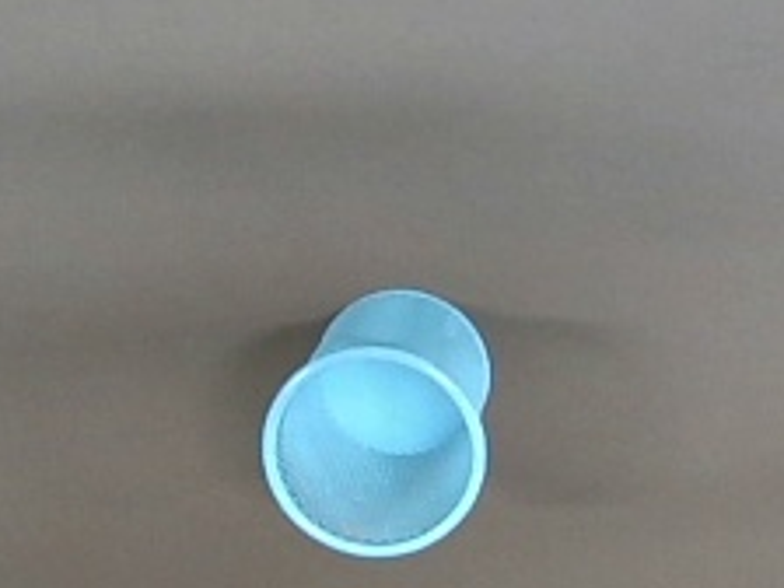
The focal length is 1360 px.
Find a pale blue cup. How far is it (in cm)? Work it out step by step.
Pixel: (379, 456)
Edges: (376, 295), (376, 554)
Apparent span = 554 - 295 = 259 px
Physical span ≈ 11.5 cm
Depth = focal length · physical span / apparent span = 1360 · 11.5 / 259 = 60.4 cm
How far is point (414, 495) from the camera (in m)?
0.589
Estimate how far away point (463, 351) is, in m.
0.599
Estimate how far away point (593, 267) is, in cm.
62.4
